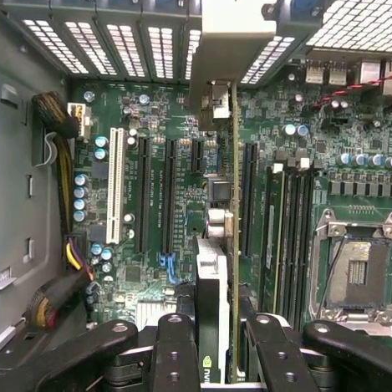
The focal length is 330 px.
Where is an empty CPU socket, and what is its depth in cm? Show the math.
Location: (356, 271)
Edge pixels: (355, 315), (359, 219)
Size in pixels = sqrt((359 - 355)**2 + (315 - 219)**2) = 96 px
Real size ~ 8.0 cm
Depth = focal length * real size / size in pixels = 330 * 8.0 / 96 = 27.5 cm
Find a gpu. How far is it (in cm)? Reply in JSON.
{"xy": [211, 283], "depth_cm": 12.3}
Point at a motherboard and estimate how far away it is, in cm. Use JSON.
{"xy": [177, 158], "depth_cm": 25.7}
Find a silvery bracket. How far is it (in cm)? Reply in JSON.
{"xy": [231, 33], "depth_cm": 9.1}
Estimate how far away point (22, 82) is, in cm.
17.9
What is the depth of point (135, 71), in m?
0.230
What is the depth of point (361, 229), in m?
0.267
